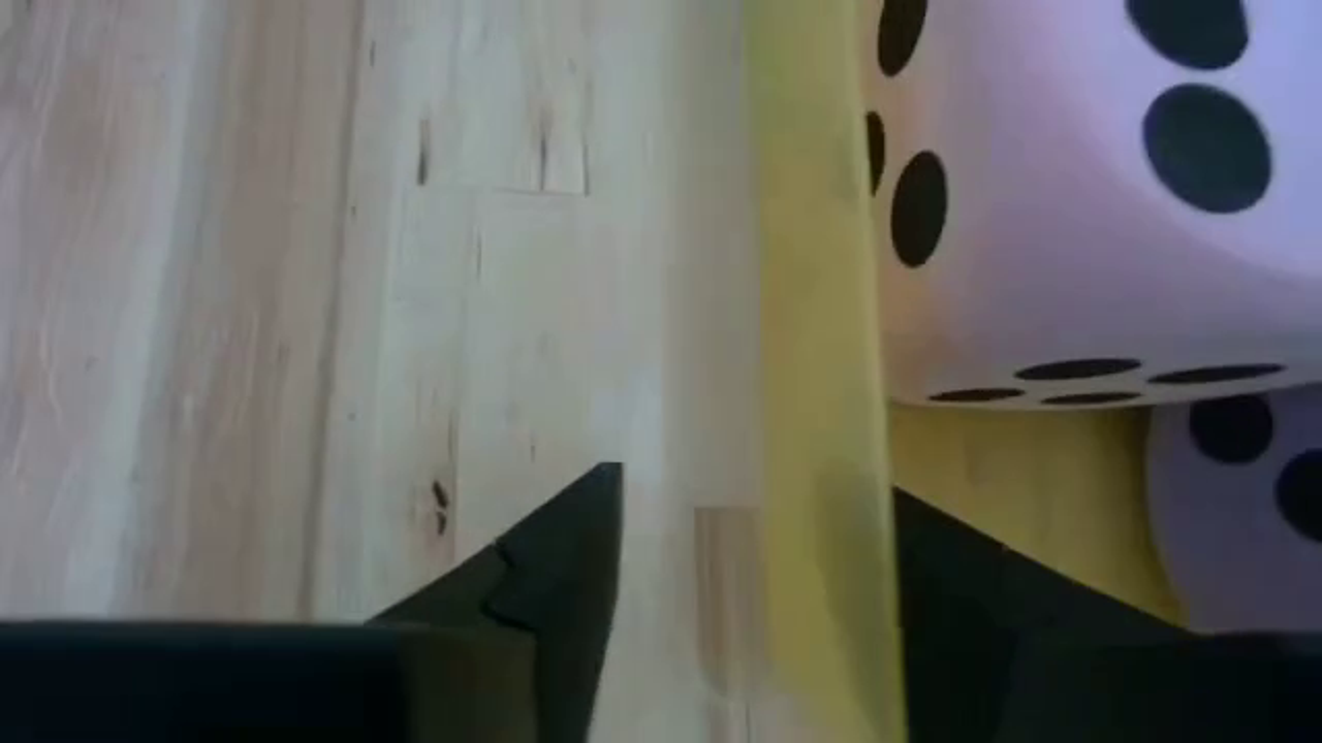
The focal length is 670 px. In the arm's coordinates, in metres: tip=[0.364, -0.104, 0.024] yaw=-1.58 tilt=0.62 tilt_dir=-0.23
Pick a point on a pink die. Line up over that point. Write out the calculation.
Pink die: pixel (1095, 135)
Spot straight below the gripper: (687, 499)
Offset right in the picture ≈ 0.039 m
Offset up in the picture ≈ 0.042 m
Picture right, in the arm's axes = (cos(yaw), sin(yaw)) = (cos(-1.58), sin(-1.58)) = (-0.009, -1.000)
Picture up, in the arm's axes = (-sin(yaw), cos(yaw)) = (1.000, -0.009)
Move = offset right · picture right + offset up · picture up = 0.039 · (-0.009, -1.000) + 0.042 · (1.000, -0.009) = (0.042, -0.039) m
New position = tip + move = (0.364, -0.104) + (0.042, -0.039) = (0.406, -0.143) m
Length of the move = √(0.042² + (-0.039)²) = 0.057 m
Lined up to begin with (within 0.02 m)? 0.057 ≥ 0.02, so no
